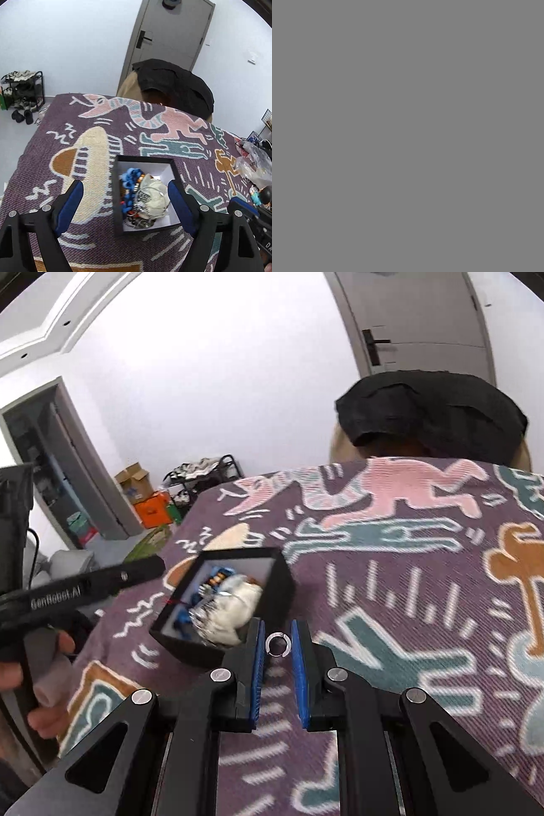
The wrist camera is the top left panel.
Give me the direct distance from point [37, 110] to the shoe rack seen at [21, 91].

35.2 cm

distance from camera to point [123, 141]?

30.7 cm

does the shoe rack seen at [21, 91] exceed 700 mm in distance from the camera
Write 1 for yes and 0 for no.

1

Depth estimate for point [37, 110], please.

131.3 cm

